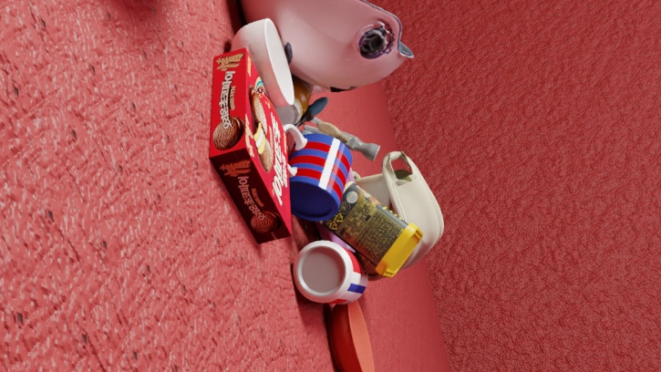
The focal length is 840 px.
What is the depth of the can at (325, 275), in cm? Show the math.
Endpoints: (293, 276), (367, 276)
Real span: about 9.0 cm
Span in pixels = 367 - 293 = 74 px
Distance from the camera = focal length * real span / span in pixels = 840 * 9.0 / 74 = 102.2 cm
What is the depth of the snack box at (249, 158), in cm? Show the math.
Endpoints: (237, 49), (258, 243)
Real span: about 20.1 cm
Span in pixels = sqrt((258 - 237)^2 + (243 - 49)^2) = 195 px
Distance from the camera = focal length * real span / span in pixels = 840 * 20.1 / 195 = 86.6 cm
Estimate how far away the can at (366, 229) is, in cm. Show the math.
Endpoints: (342, 197), (416, 247)
Real span: about 11.3 cm
Span in pixels = sqrt((416 - 342)^2 + (247 - 197)^2) = 89 px
Distance from the camera = focal length * real span / span in pixels = 840 * 11.3 / 89 = 106.7 cm
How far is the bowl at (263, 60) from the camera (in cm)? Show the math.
Endpoints: (238, 29), (294, 103)
Real span: about 10.6 cm
Span in pixels = sqrt((294 - 238)^2 + (103 - 29)^2) = 93 px
Distance from the camera = focal length * real span / span in pixels = 840 * 10.6 / 93 = 95.7 cm
